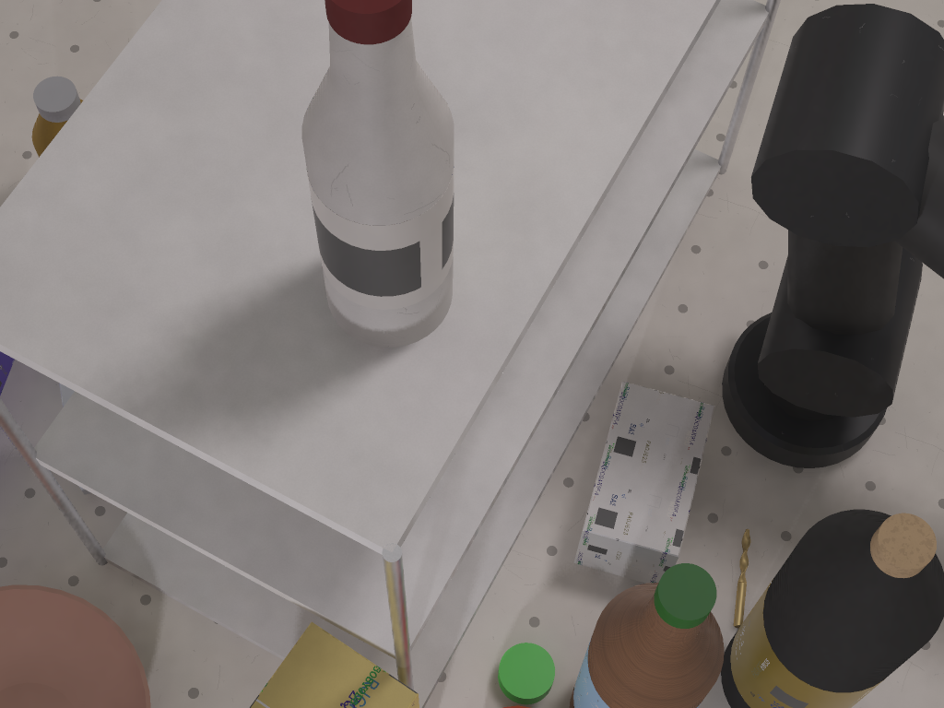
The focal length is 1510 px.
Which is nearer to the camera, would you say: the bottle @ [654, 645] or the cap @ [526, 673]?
the bottle
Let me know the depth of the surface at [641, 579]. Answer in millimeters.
1077 mm
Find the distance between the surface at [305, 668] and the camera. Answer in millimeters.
844 mm
